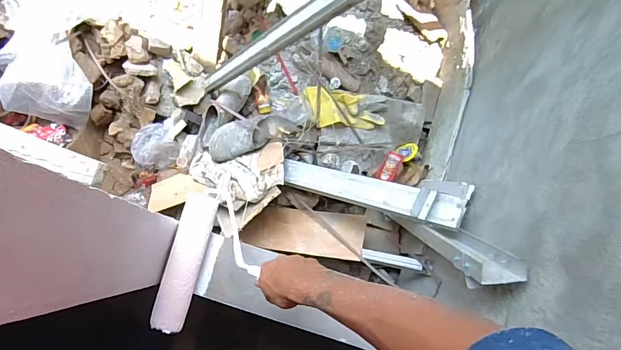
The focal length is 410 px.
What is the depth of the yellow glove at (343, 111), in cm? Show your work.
Edges: (302, 97), (385, 100)
Physical size ≈ 27.1 cm
Apparent size = √((385 − 302)² + (100 − 97)²) = 83 px
Distance = focal length × physical size / apparent size = 410 × 27.1 / 83 = 133.9 cm
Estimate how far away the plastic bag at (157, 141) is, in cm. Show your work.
Edges: (130, 144), (180, 144)
Physical size ≈ 17.4 cm
Apparent size = 180 − 130 = 50 px
Distance = focal length × physical size / apparent size = 410 × 17.4 / 50 = 142.7 cm
